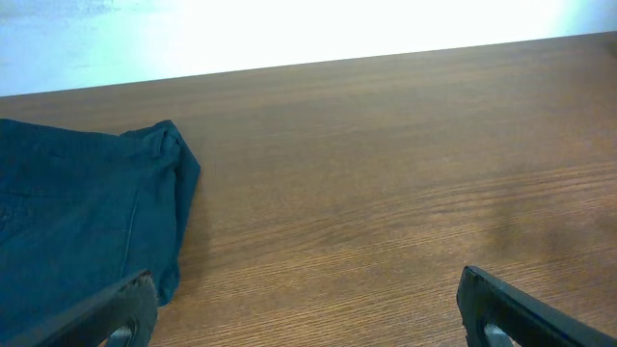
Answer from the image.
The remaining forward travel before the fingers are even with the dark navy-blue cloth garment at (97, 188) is 18 centimetres.
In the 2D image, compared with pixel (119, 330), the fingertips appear higher.
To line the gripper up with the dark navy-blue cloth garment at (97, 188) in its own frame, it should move 20 centimetres to the left and 7 centimetres down.
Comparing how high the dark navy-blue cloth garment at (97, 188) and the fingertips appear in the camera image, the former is higher.
